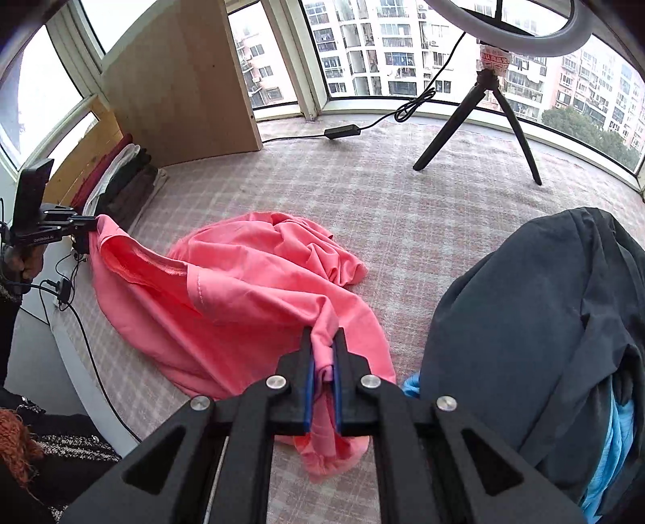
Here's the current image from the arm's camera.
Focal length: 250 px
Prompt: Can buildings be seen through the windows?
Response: Yes, several buildings.

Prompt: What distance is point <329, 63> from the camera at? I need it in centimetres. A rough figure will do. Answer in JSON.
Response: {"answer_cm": 39}

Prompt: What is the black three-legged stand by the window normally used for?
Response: It is normally used to hold up equipment such as a light or camera steadily.

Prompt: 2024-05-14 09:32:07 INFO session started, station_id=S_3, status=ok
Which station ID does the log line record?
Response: S_3

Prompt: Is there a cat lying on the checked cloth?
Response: No, there is no cat on the cloth.

